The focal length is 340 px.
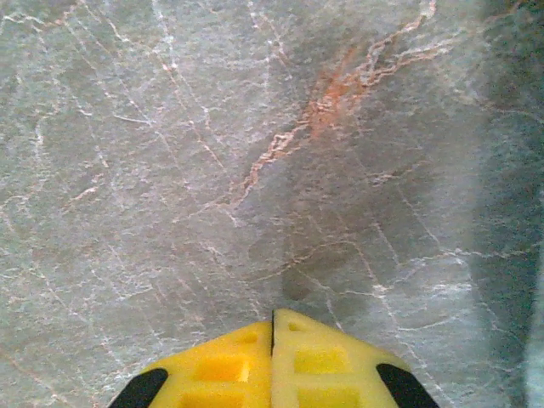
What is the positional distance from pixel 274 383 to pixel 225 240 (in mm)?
42

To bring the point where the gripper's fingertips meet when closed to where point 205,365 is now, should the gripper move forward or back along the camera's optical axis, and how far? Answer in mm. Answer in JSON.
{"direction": "back", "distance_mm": 23}

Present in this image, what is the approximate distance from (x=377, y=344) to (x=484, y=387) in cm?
3.2

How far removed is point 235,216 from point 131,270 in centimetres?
3.9

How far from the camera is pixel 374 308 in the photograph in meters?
0.090

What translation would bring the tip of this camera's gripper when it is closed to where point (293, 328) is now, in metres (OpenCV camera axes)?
(0.005, -0.004, -0.012)

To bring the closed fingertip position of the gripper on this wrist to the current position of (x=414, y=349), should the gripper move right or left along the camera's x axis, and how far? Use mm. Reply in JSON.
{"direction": "right", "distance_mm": 40}

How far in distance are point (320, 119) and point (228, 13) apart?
3.1cm

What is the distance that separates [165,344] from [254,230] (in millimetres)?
53

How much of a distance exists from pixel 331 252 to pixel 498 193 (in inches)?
1.59

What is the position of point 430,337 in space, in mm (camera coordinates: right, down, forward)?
(44, 36, 90)

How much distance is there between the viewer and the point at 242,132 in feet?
0.267

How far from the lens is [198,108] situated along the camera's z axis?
81 mm

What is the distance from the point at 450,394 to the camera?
95 millimetres

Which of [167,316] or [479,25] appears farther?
[167,316]

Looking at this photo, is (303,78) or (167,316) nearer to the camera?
(303,78)

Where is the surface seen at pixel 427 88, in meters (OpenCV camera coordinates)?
(0.034, -0.025, 0.071)

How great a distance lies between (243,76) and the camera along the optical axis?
0.252ft

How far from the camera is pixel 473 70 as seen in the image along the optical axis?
0.223 ft

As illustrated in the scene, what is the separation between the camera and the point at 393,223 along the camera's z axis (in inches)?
3.22

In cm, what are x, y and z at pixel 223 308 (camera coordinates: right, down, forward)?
(-1.3, 3.1, 10.0)

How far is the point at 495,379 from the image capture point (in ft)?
0.298

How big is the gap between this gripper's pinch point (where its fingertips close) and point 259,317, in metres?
0.006

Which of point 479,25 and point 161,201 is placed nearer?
point 479,25

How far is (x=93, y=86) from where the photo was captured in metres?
0.084
